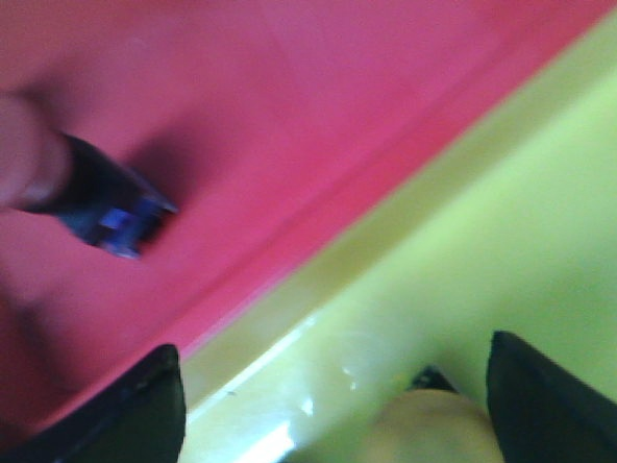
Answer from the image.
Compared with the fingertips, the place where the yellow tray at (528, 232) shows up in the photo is higher.
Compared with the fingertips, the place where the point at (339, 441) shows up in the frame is lower.
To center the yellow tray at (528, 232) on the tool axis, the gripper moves 7.5 cm to the right and 0.1 cm up.
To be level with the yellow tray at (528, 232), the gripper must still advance 9.5 cm.
